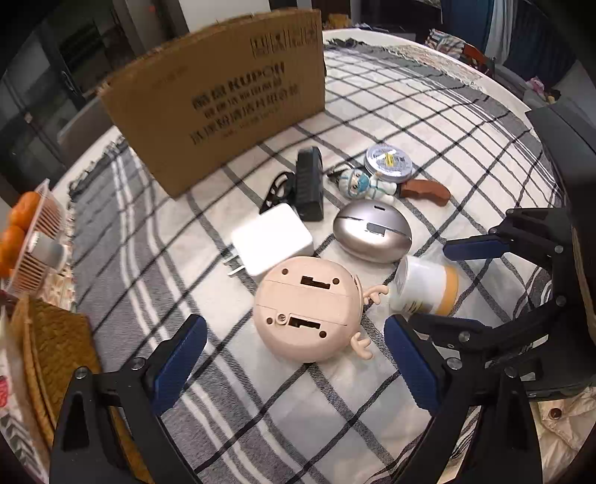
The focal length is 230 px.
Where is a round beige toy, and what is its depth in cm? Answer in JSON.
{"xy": [309, 301], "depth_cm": 13.3}
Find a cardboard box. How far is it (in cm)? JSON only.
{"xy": [212, 93], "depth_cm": 15.8}
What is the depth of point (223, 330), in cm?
16.4
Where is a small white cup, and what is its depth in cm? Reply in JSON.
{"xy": [425, 286], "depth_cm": 12.5}
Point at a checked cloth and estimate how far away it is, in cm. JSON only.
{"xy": [253, 416], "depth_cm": 13.4}
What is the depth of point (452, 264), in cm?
16.4
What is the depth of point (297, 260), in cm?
14.9
